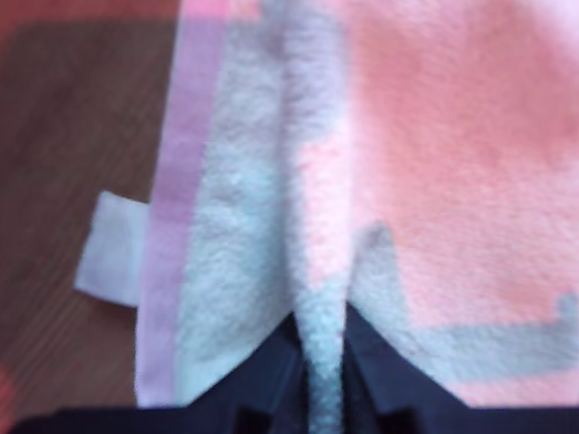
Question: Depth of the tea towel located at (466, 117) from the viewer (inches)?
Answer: 6.1in

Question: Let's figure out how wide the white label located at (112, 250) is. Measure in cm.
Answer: 1.6cm

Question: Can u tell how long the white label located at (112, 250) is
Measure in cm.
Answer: 3.0cm

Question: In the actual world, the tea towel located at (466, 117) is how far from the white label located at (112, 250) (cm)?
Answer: 11.5cm

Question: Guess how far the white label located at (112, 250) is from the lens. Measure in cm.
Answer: 14.9cm

